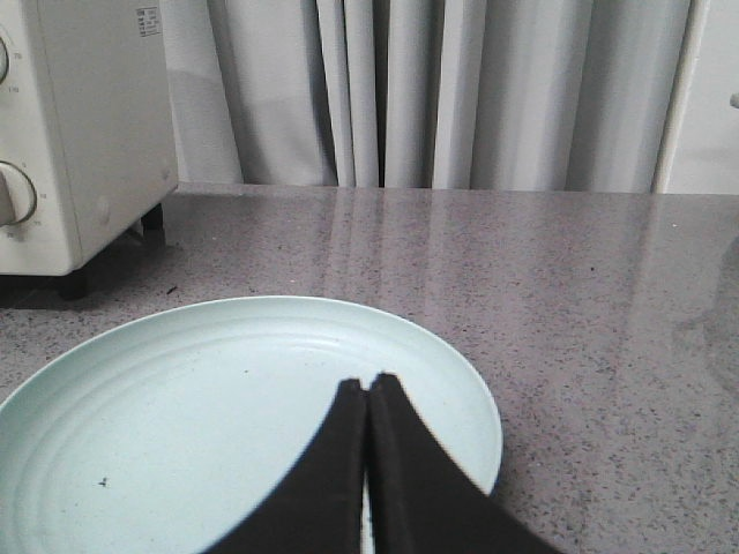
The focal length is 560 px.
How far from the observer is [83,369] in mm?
266

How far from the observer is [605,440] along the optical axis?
257mm

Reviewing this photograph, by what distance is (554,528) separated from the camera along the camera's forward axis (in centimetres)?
21.1

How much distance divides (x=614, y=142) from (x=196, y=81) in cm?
48.3

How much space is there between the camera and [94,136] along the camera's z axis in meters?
0.361

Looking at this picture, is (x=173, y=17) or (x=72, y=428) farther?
(x=173, y=17)

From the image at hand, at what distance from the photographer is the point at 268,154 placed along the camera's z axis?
2.269 feet

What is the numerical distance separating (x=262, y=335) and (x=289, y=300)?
2.4cm

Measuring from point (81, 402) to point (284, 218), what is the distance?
0.310 metres

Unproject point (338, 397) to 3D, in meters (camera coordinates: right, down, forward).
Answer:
(-0.006, 0.024, 0.102)

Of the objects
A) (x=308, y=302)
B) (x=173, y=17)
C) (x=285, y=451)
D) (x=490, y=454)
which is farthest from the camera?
(x=173, y=17)

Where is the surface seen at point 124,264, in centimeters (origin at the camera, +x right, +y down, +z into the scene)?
(-18.8, 0.0, 42.8)

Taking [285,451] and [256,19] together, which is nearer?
[285,451]

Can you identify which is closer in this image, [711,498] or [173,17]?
[711,498]

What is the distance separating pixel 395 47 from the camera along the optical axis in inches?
24.68

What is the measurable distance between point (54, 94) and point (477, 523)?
33.7cm

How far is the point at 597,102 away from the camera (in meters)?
0.673

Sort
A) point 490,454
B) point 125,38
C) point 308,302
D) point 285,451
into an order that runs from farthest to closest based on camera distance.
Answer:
point 125,38, point 308,302, point 285,451, point 490,454

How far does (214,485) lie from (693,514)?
0.185 m

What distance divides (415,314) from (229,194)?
12.85 inches

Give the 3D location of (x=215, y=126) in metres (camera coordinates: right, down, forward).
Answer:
(-0.180, -0.157, 0.645)

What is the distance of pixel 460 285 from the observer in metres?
0.411

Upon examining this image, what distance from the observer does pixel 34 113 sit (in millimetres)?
306
